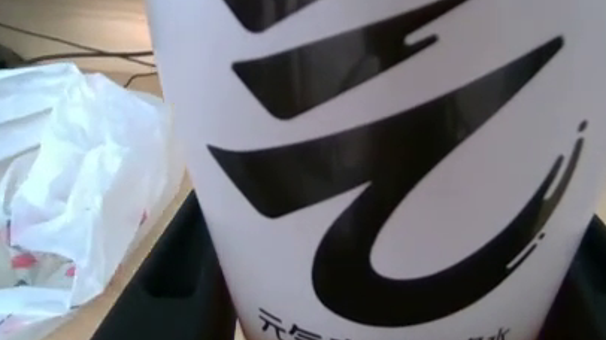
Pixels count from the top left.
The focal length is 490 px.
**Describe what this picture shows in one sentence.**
A close-up of a white container with bold black brush-style lettering, in front of dark gripper parts, with a crumpled white plastic bag on a light tan surface to the left.

**What's the camera depth reading for the white bottle located at x=402, y=124?**
5.5 cm

**The white bottle located at x=402, y=124 and the surface at x=529, y=78: distance?**
1.5 cm

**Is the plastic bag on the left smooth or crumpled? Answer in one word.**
Crumpled

